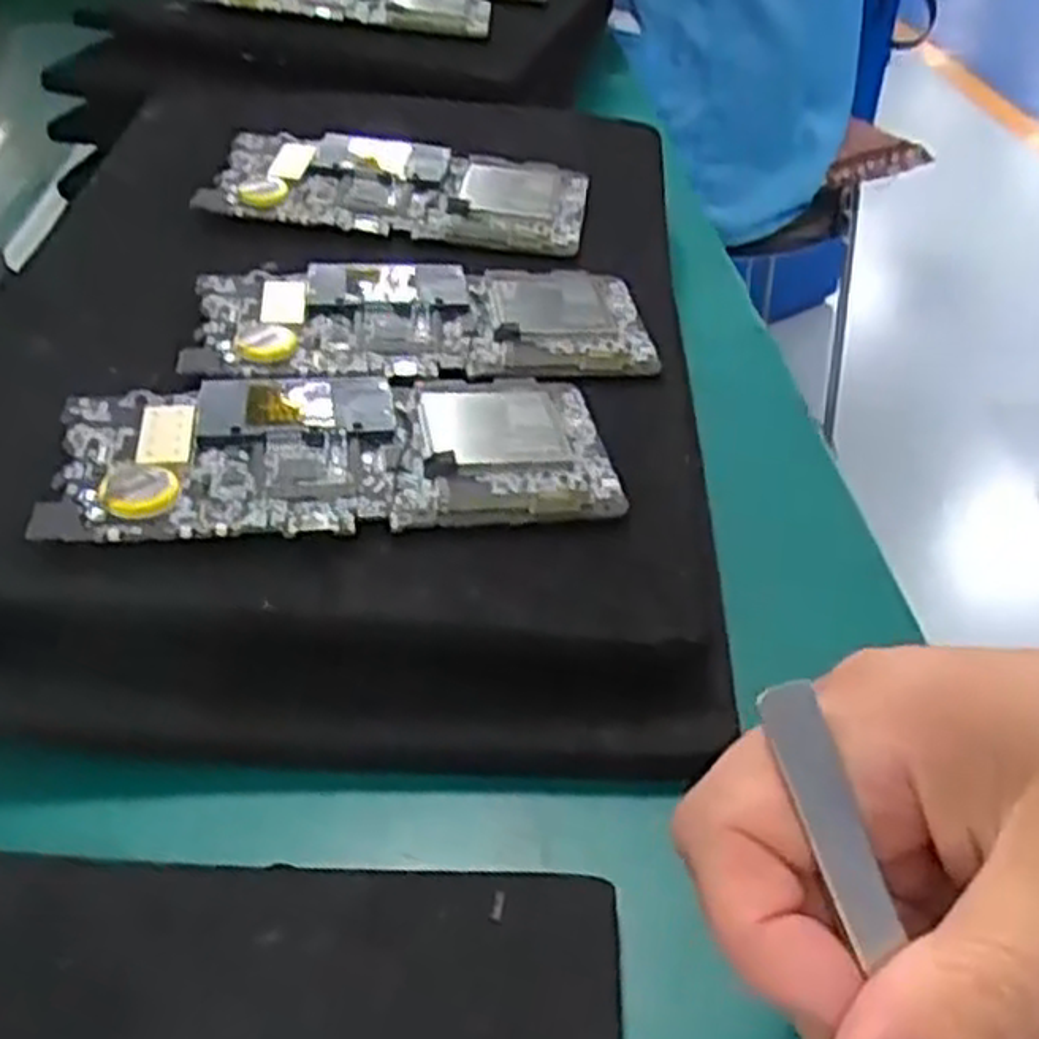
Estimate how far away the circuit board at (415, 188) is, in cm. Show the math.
Edges: (221, 168), (584, 213)
Physical size ~ 15.4 cm
Apparent size = sqrt((584 - 221)**2 + (213 - 168)**2) = 366 px
Focal length ~ 1100 px
Distance = focal length * physical size / apparent size = 1100 * 15.4 / 366 = 46.3 cm
